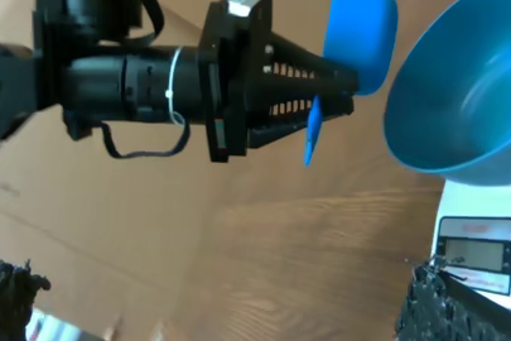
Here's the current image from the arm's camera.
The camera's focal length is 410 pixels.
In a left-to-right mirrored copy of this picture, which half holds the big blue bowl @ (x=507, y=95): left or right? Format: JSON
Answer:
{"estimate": "left"}
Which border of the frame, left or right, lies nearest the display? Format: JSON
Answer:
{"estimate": "right"}
